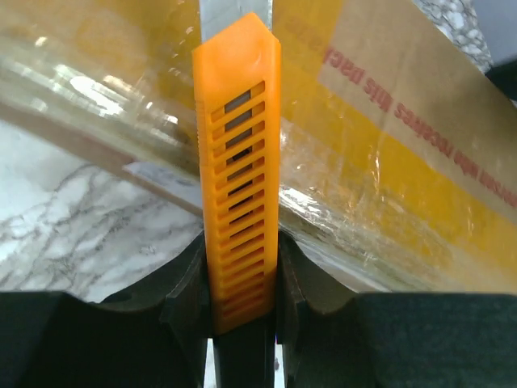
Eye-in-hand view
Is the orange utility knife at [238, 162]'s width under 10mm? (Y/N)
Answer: N
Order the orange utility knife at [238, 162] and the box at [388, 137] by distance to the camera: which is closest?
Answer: orange utility knife
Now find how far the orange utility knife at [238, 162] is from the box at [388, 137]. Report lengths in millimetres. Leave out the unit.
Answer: 76
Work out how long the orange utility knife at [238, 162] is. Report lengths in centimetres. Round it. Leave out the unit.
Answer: 9
